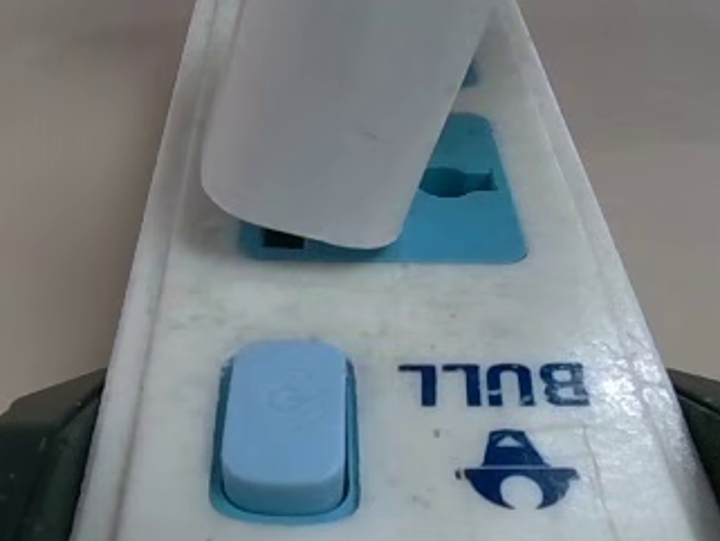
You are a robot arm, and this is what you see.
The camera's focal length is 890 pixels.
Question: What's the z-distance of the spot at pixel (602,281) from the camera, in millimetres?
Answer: I'd say 102 millimetres.

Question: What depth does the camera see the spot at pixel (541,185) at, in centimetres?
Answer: About 11.7 centimetres.

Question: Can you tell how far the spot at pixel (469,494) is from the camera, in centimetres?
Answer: It's about 7.8 centimetres away.

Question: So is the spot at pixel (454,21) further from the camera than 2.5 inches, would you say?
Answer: Yes

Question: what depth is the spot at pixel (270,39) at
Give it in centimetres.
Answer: Around 8.4 centimetres.

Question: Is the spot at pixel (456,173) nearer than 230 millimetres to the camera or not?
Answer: Yes

